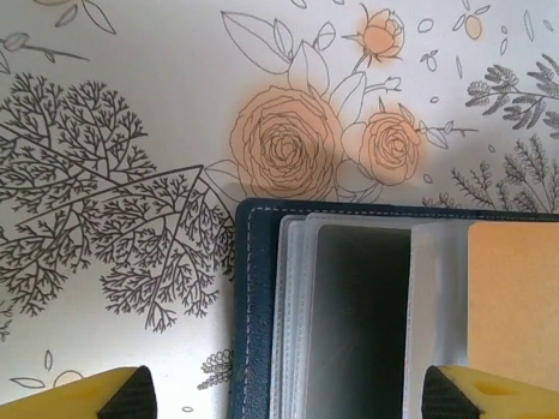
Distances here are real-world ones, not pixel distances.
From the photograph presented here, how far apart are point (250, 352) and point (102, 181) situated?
0.209ft

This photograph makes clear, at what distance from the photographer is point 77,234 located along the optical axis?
121 millimetres

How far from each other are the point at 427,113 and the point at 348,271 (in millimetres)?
75

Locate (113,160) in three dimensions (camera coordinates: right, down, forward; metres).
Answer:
(-0.044, -0.013, 0.125)

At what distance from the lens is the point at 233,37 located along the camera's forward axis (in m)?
0.140

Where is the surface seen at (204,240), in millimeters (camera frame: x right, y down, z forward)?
(-22, 9, 136)

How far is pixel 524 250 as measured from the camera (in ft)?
0.381

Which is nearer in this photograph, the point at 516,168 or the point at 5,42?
the point at 5,42

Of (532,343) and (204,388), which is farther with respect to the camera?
(204,388)

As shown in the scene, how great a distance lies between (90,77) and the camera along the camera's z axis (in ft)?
0.400

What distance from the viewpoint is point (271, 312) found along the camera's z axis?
138 mm

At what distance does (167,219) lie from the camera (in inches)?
5.17

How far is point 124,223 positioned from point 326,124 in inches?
2.83

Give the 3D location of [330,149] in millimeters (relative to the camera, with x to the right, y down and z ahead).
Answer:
(17, -20, 156)

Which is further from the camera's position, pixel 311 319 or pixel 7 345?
pixel 311 319

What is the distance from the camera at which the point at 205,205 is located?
0.137 meters

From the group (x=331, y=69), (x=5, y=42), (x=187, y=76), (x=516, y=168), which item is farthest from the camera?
(x=516, y=168)

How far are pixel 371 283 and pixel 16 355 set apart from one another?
0.098 m

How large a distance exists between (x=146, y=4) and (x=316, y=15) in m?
0.055

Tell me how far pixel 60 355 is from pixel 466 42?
7.02 inches

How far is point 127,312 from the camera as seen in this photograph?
12.7 cm

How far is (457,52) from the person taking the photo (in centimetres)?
18.2

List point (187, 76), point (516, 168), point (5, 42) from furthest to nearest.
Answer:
point (516, 168)
point (187, 76)
point (5, 42)
